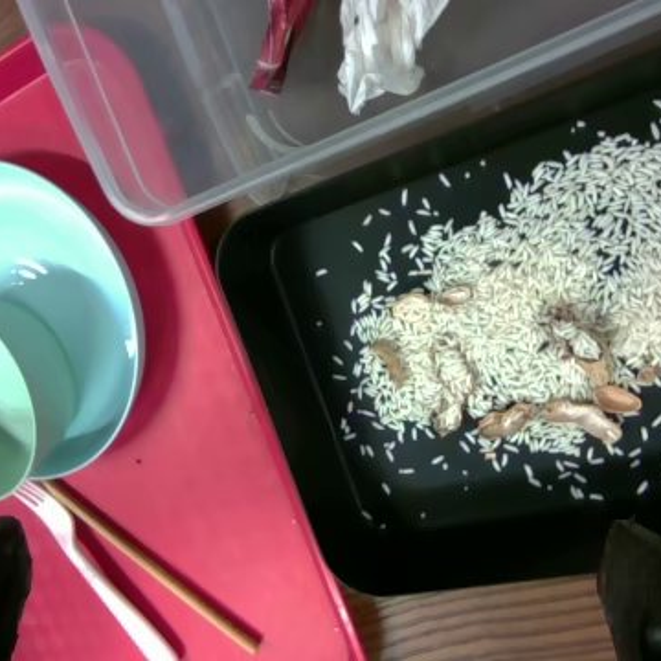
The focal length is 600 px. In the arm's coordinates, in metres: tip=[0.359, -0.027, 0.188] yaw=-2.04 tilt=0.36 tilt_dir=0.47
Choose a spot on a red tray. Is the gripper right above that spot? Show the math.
Red tray: at (186, 483)
Spot straight below the gripper: (436, 319)
Gap right in the picture ~ -0.136 m
Gap up in the picture ~ -0.106 m
Picture right, in the arm's axes = (cos(yaw), sin(yaw)) = (cos(-2.04), sin(-2.04)) = (-0.452, -0.892)
Picture up, in the arm's axes = (-sin(yaw), cos(yaw)) = (0.892, -0.452)
Move = gap right * picture right + gap up * picture up = -0.136 * (-0.452, -0.892) + (-0.106) * (0.892, -0.452) = (-0.033, 0.169) m
Target = tip + move = (0.359, -0.027) + (-0.033, 0.169) = (0.326, 0.142) m
Distance to move = sqrt((-0.033)**2 + 0.169**2) = 0.172 m
Lined up (within 0.02 m)? 0.172 >= 0.02, so no
